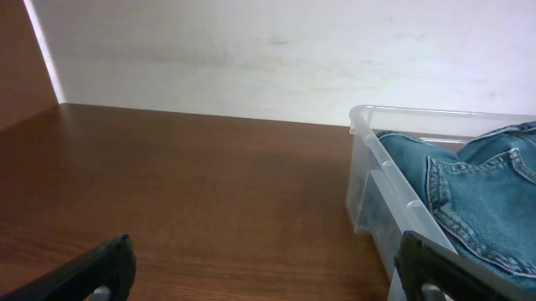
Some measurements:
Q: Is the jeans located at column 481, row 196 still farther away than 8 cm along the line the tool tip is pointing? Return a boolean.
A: True
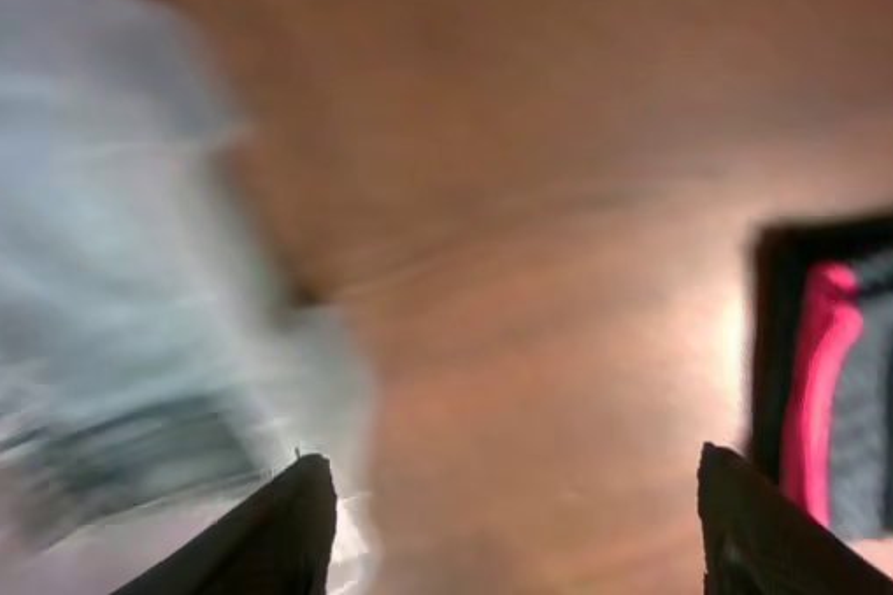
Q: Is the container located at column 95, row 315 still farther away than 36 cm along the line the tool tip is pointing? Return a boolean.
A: False
